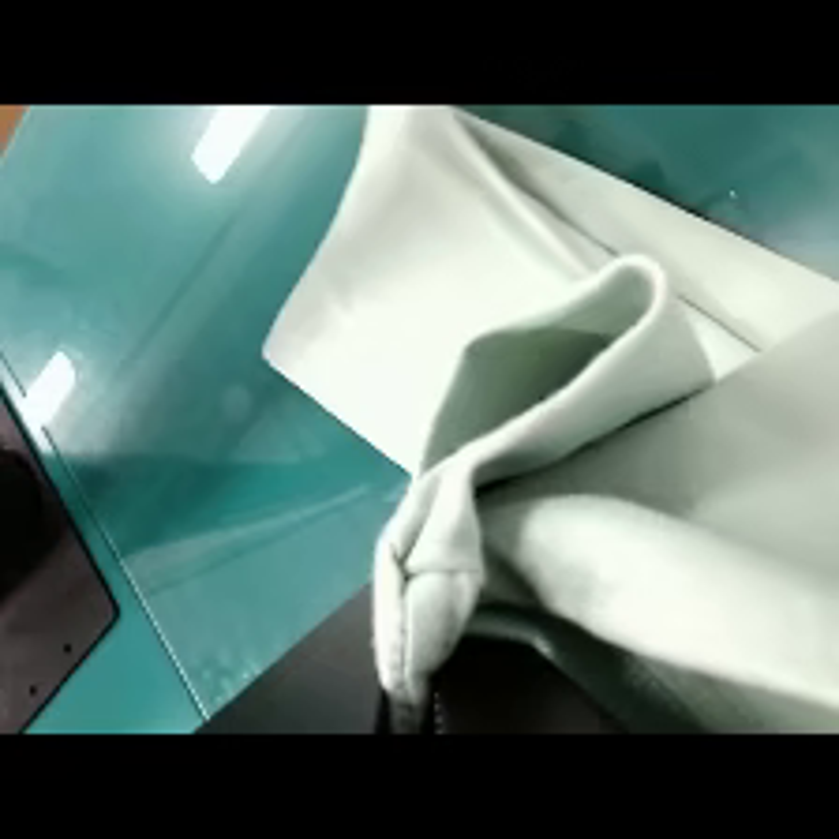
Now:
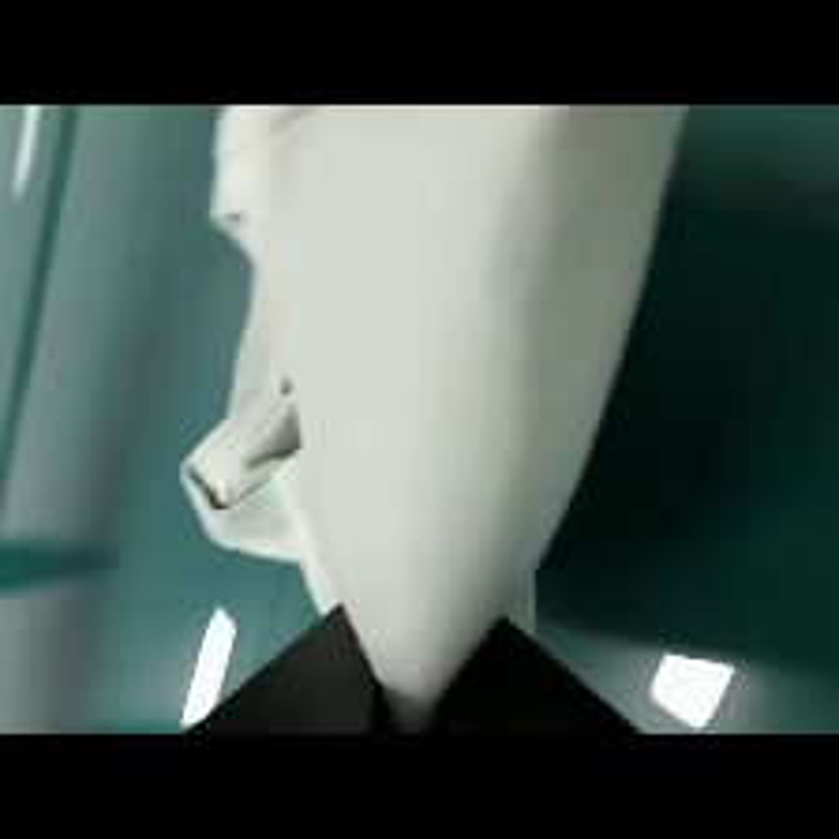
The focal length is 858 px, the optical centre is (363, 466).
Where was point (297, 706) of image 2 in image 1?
on the gripper
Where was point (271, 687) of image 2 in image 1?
on the gripper
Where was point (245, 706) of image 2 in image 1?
on the gripper
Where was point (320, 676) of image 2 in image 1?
on the gripper
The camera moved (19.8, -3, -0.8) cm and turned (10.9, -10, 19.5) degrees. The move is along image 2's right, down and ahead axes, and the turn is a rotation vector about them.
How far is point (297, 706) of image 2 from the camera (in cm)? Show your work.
Same point in image 1: it moves with the camera, so can't triangulate
Depth ≈ 11.2 cm
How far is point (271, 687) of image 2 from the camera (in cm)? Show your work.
Same point in image 1: it moves with the camera, so can't triangulate
Depth ≈ 11.7 cm
